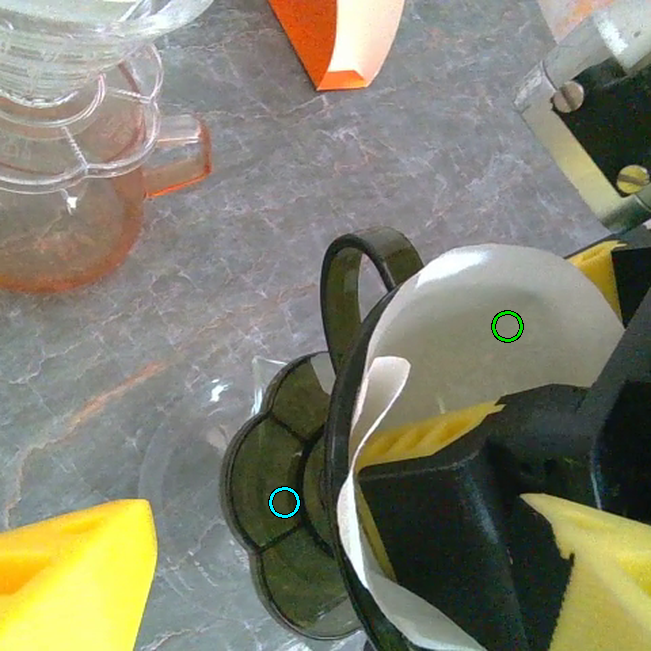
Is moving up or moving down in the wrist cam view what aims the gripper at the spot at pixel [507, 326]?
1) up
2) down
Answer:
1
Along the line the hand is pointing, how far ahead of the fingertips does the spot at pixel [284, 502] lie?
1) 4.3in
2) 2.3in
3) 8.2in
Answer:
2
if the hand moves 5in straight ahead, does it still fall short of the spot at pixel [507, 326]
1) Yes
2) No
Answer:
2
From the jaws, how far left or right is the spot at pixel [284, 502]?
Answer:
Left: 0.6in
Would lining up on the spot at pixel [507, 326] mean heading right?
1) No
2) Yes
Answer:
2
